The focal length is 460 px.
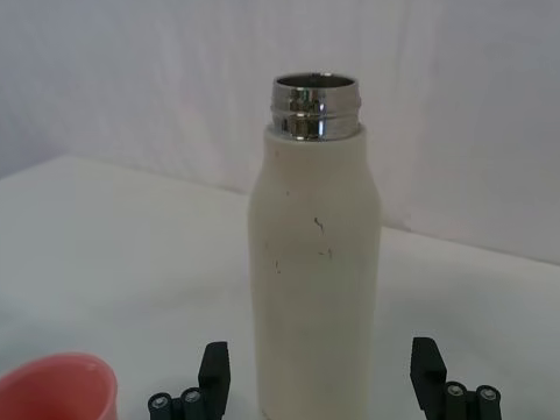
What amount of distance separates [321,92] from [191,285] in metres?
0.314

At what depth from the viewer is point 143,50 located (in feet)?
2.008

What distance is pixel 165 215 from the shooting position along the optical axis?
0.598m

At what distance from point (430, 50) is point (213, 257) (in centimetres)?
30.5

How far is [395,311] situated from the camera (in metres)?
0.407

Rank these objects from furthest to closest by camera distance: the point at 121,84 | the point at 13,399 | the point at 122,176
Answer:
the point at 122,176
the point at 121,84
the point at 13,399

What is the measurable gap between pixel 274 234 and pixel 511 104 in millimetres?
315

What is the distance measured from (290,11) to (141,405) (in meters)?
0.397

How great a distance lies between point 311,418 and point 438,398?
0.122 metres

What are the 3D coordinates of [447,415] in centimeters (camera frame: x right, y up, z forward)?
(5.2, -6.4, 14.0)

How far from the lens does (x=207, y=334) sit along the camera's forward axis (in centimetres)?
39.1

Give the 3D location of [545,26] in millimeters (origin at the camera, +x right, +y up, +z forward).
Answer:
(224, 155, 371)

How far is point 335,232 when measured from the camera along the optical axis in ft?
0.661

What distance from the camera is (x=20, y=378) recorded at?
249mm

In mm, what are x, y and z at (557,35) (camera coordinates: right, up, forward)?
(233, 147, 370)

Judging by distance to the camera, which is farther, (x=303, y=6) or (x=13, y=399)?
(x=303, y=6)

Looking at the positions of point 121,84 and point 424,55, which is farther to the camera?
point 121,84

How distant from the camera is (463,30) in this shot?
40.4 centimetres

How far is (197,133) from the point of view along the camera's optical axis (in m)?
0.630

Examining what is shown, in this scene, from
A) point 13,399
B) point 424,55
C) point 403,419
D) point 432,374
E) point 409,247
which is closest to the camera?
point 432,374

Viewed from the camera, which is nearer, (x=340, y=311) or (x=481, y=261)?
(x=340, y=311)

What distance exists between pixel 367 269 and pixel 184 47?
0.453 m

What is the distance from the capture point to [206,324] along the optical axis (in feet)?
1.324
